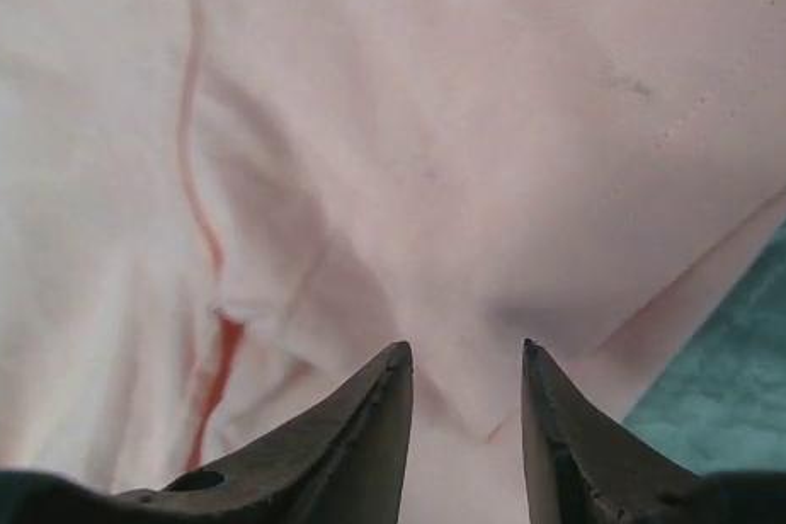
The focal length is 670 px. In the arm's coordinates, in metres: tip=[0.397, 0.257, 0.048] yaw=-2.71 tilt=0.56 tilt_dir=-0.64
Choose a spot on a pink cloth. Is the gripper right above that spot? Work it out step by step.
Pink cloth: pixel (279, 123)
Where the gripper would land: (506, 300)
Offset right in the picture ≈ -0.062 m
Offset up in the picture ≈ 0.044 m
Picture right, in the arm's axes = (cos(yaw), sin(yaw)) = (cos(-2.71), sin(-2.71)) = (-0.908, -0.418)
Picture up, in the arm's axes = (-sin(yaw), cos(yaw)) = (0.418, -0.908)
Move = offset right × picture right + offset up × picture up = -0.062 × (-0.908, -0.418) + 0.044 × (0.418, -0.908) = (0.075, -0.014) m
New position = tip + move = (0.397, 0.257) + (0.075, -0.014) = (0.472, 0.243) m
Distance to move = √(0.075² + (-0.014)²) = 0.076 m
Lined up (within 0.02 m)? 0.076 ≥ 0.02, so no
